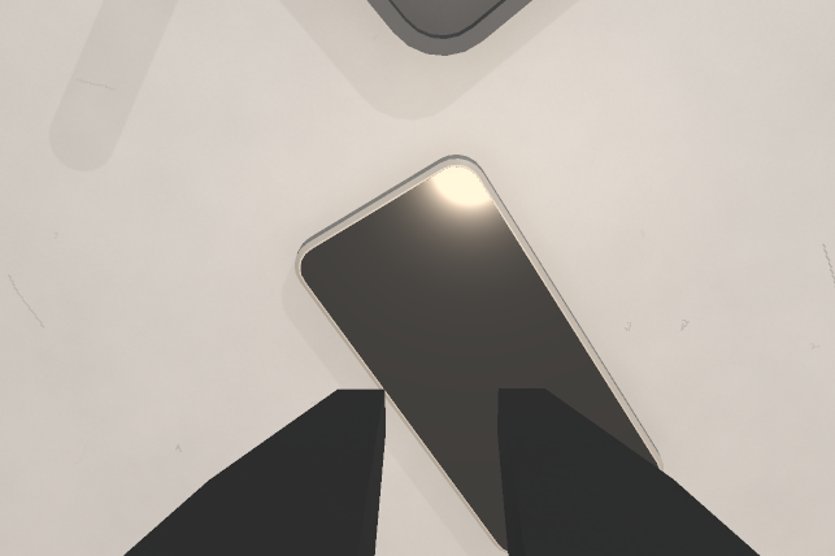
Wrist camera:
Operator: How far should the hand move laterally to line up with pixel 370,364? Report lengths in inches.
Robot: Left 0.9 in
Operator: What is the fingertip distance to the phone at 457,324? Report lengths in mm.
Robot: 142 mm
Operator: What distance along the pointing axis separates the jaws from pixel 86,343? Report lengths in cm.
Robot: 14.0 cm
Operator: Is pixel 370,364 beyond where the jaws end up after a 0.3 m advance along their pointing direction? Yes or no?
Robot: No
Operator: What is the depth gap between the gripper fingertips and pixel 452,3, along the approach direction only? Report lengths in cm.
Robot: 13.8 cm
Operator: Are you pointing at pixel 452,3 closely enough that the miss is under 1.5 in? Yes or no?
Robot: No
